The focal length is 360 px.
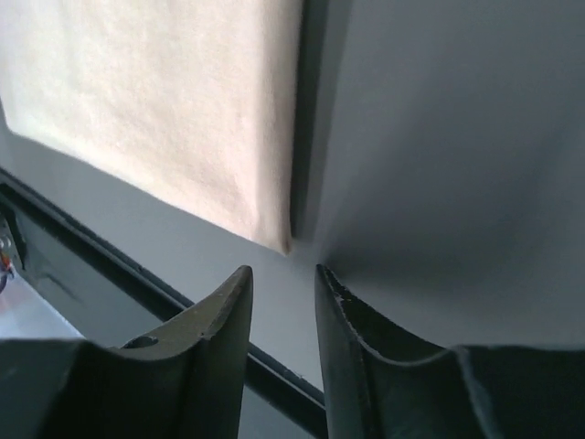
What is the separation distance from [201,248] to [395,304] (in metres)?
0.107

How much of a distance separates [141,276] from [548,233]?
26.1cm

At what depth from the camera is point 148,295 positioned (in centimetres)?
26.9

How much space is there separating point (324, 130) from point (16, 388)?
108 millimetres

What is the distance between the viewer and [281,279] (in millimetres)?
166

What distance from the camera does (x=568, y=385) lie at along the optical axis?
0.032 m

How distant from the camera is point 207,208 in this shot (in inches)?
6.22

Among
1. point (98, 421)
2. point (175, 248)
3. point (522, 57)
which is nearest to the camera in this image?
point (98, 421)

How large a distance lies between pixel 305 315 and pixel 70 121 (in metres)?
0.163

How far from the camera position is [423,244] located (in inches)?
4.67

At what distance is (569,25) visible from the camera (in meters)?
0.078

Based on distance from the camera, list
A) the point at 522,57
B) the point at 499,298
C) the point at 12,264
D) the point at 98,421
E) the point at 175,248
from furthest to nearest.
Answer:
the point at 12,264 → the point at 175,248 → the point at 499,298 → the point at 522,57 → the point at 98,421

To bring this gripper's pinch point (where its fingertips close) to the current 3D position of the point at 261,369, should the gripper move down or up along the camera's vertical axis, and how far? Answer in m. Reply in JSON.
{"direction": "down", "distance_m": 0.074}

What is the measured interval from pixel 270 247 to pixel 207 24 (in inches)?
3.35

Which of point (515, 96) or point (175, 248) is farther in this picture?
point (175, 248)

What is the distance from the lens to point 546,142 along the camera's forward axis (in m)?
0.089

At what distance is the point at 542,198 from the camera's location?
0.094 metres

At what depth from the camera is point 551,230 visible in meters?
0.096

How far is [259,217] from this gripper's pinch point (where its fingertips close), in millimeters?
25

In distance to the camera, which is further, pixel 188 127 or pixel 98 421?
pixel 188 127

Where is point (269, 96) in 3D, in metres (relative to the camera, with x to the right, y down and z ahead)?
(-0.008, -0.042, 0.119)

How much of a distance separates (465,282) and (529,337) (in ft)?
0.082

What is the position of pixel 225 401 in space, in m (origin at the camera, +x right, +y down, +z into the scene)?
(-0.016, 0.043, 0.085)

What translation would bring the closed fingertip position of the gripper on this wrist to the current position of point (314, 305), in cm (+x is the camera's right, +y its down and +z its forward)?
(1.3, 1.5, 0.4)

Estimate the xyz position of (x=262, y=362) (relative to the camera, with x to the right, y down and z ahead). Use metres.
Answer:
(-0.019, 0.089, 0.228)

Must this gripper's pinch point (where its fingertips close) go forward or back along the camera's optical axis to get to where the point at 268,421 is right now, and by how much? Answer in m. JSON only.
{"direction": "forward", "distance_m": 0.077}
